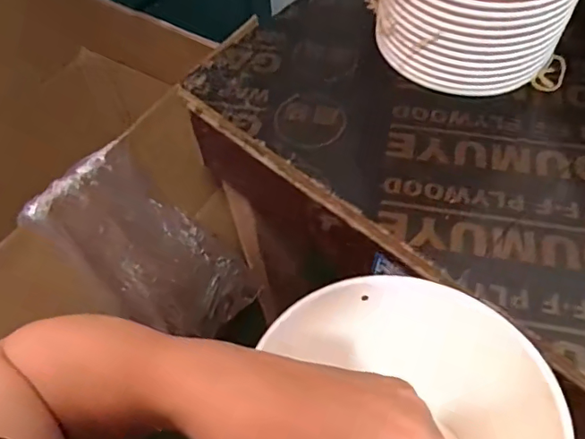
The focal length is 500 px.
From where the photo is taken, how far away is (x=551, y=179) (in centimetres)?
40.1

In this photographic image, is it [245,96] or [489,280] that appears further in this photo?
[245,96]

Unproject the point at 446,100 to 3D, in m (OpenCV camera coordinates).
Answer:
(0.139, -0.107, 0.454)

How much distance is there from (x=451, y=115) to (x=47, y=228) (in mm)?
433

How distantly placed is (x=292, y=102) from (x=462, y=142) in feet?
0.501

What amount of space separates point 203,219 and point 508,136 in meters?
0.535

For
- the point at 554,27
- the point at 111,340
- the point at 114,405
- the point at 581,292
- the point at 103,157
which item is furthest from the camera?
the point at 103,157

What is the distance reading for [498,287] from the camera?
35.5 cm

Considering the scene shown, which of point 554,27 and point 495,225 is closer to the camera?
point 495,225

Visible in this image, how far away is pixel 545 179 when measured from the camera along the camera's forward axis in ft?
1.316

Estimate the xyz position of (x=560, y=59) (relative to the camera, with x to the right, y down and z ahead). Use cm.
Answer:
(24.4, -14.5, 45.9)

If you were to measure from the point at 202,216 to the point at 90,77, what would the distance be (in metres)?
0.378

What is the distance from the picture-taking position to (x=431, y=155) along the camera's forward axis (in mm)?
421

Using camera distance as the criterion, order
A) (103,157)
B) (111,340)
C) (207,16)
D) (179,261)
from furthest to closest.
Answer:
1. (207,16)
2. (179,261)
3. (103,157)
4. (111,340)

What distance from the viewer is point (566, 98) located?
1.464ft

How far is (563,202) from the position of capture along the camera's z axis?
389 millimetres

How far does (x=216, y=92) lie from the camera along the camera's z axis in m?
0.466

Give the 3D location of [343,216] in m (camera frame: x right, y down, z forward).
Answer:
(0.041, -0.003, 0.405)

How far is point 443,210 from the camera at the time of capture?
39.1cm

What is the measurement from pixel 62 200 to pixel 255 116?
0.842 feet

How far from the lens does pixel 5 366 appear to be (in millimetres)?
291

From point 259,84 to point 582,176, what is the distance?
28.7 centimetres
